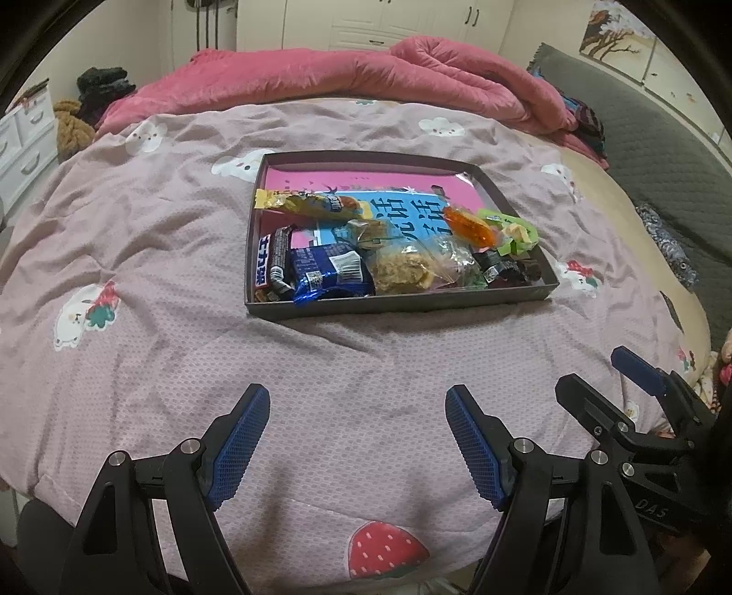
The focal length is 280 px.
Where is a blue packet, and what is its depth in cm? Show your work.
Pixel: (331, 269)
Edge pixels: (294, 276), (365, 267)
Span in the image = √((365 - 294)² + (276 - 267)²) = 72 px
True span ≈ 5.3 cm
Depth = focal length · true span / span in the image = 280 · 5.3 / 72 = 20.6 cm
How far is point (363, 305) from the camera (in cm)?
20.6
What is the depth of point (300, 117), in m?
0.40
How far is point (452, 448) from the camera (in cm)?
17.6
